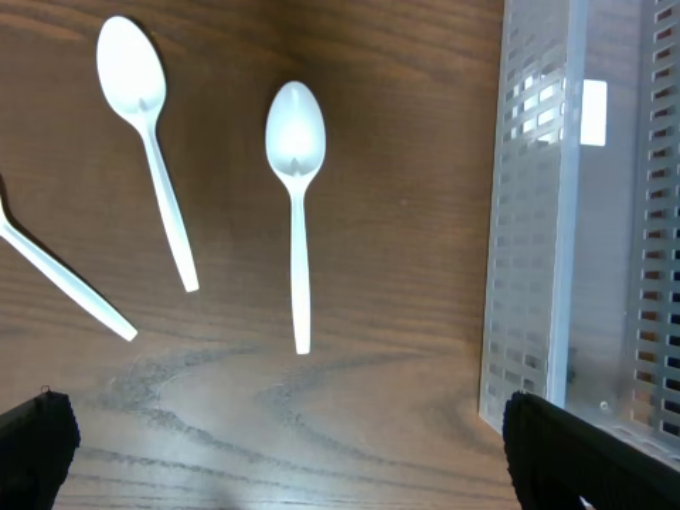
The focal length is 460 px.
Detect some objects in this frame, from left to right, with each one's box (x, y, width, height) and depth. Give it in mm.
- white plastic spoon: [96, 17, 102, 275], 278 mm
- white plastic spoon: [265, 82, 61, 272], 288 mm

